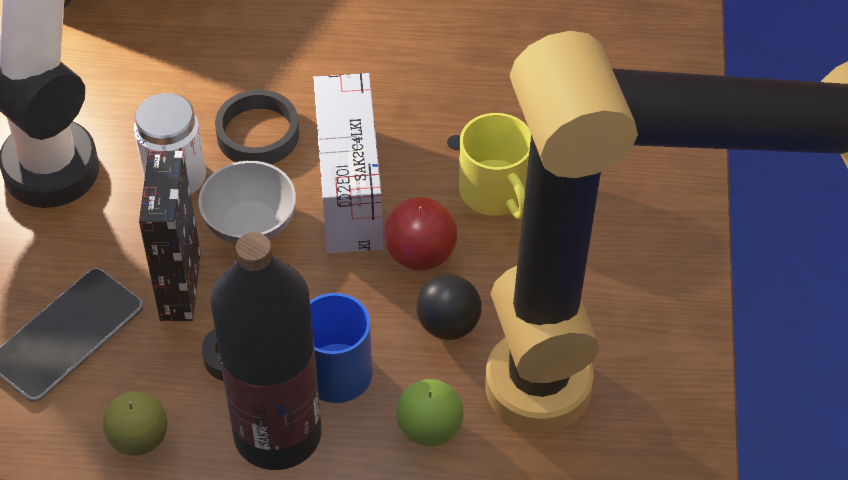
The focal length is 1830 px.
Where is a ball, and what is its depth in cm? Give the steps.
Location: (449, 307)
Edge pixels: (426, 284), (471, 330)
Size in pixels = sqrt((471 - 426)^2 + (330 - 284)^2) = 64 px
True size ≈ 6.5 cm
Depth = focal length * true size / size in pixels = 1830 * 6.5 / 64 = 185.9 cm
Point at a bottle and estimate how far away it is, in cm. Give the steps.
Location: (267, 356)
Edge pixels: (219, 355), (313, 346)
Size in pixels = sqrt((313 - 219)^2 + (355 - 346)^2) = 94 px
True size ≈ 8.5 cm
Depth = focal length * true size / size in pixels = 1830 * 8.5 / 94 = 165.5 cm
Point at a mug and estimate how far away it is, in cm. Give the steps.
Location: (338, 333)
Edge pixels: (338, 293), (348, 400)
Size in pixels = sqrt((348 - 338)^2 + (400 - 293)^2) = 107 px
True size ≈ 10.9 cm
Depth = focal length * true size / size in pixels = 1830 * 10.9 / 107 = 186.4 cm
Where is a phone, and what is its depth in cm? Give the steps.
Location: (66, 334)
Edge pixels: (8, 384), (121, 284)
Size in pixels = sqrt((121 - 8)^2 + (384 - 284)^2) = 151 px
True size ≈ 15.8 cm
Depth = focal length * true size / size in pixels = 1830 * 15.8 / 151 = 191.5 cm
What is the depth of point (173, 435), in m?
1.817
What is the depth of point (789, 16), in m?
3.043
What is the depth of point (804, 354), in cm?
264.7
